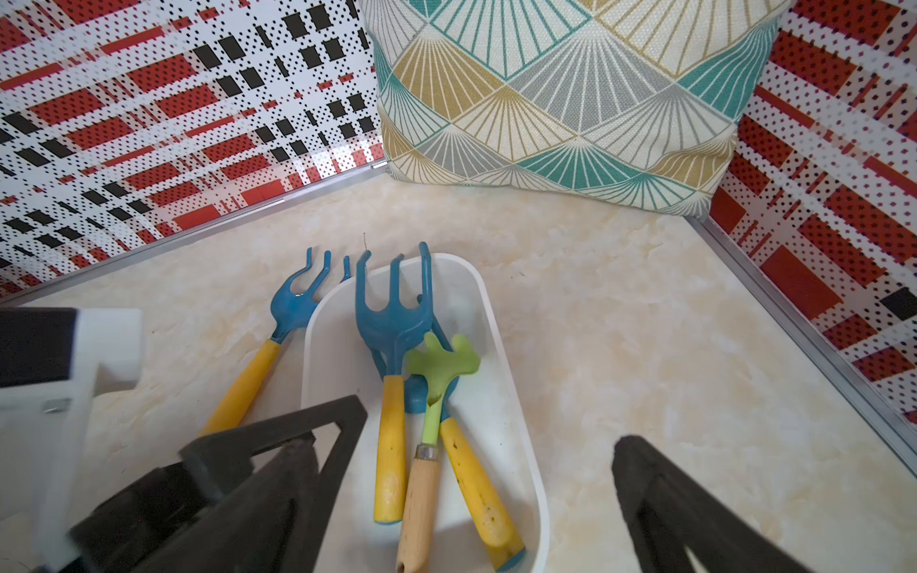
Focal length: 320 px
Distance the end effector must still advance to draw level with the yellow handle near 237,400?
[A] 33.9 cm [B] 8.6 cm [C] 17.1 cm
[C] 17.1 cm
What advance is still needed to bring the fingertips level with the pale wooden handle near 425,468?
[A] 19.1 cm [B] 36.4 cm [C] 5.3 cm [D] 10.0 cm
[D] 10.0 cm
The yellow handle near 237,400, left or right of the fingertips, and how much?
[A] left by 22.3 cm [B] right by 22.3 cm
[A] left by 22.3 cm
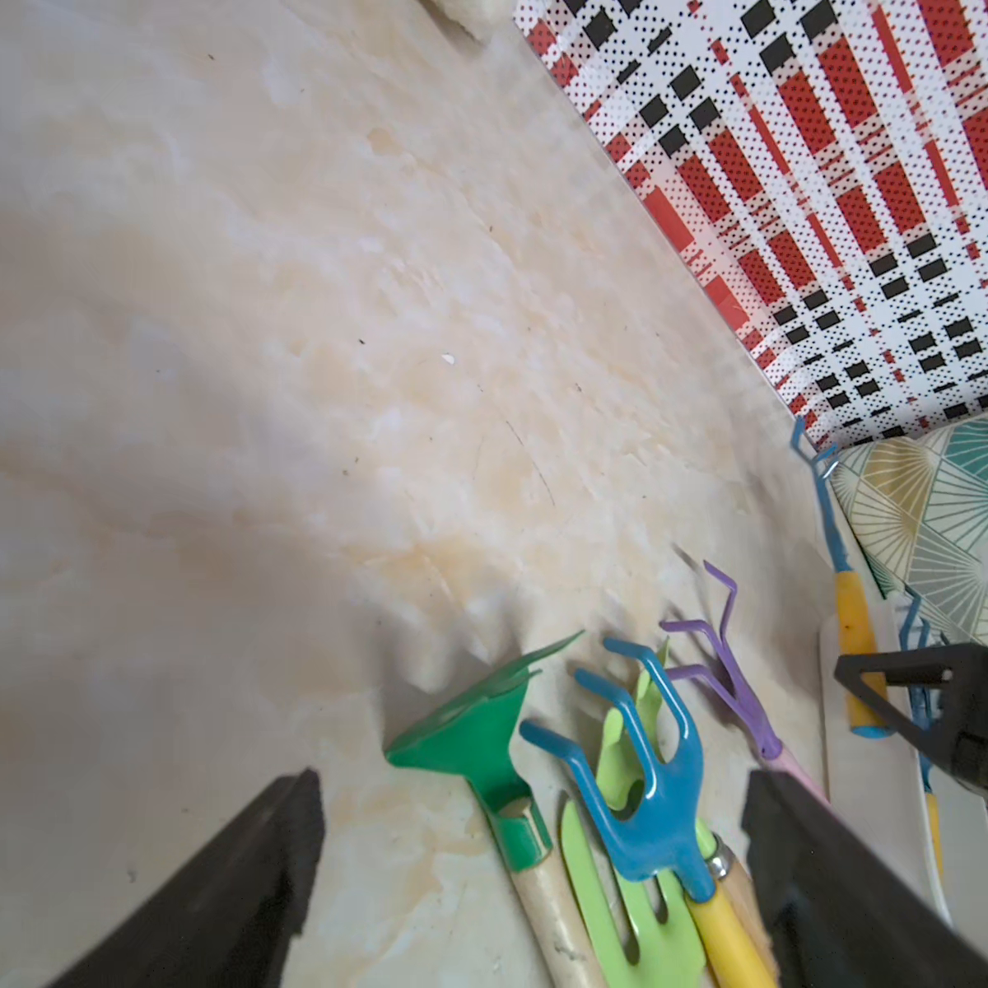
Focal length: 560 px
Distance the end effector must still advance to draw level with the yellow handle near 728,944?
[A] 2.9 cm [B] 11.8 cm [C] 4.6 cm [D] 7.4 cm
[D] 7.4 cm
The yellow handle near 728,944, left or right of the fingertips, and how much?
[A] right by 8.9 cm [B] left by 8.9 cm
[A] right by 8.9 cm
